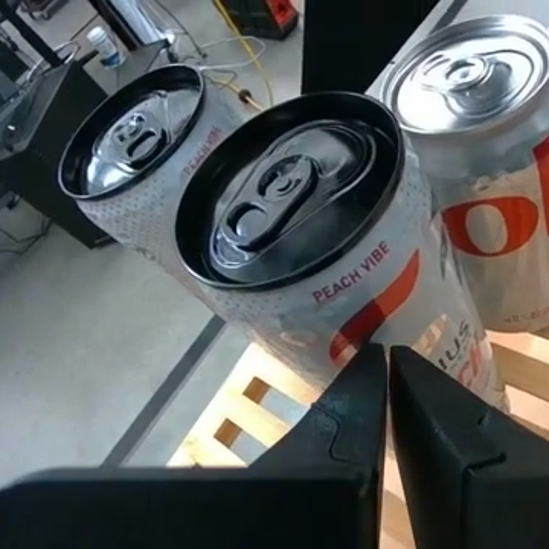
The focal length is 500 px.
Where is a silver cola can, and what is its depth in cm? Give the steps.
Pixel: (142, 142)
Opposite edges: (116, 240), (218, 90)
Apparent size = √((218 − 116)² + (240 − 90)²) = 181 px
Real size ≈ 5.4 cm
Distance from the camera = focal length × real size ÷ apparent size = 500 × 5.4 ÷ 181 = 14.9 cm
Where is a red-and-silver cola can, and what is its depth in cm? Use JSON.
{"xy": [314, 249], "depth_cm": 9.5}
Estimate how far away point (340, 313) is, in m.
0.100
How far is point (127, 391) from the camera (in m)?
1.726
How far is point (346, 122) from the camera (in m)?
0.110
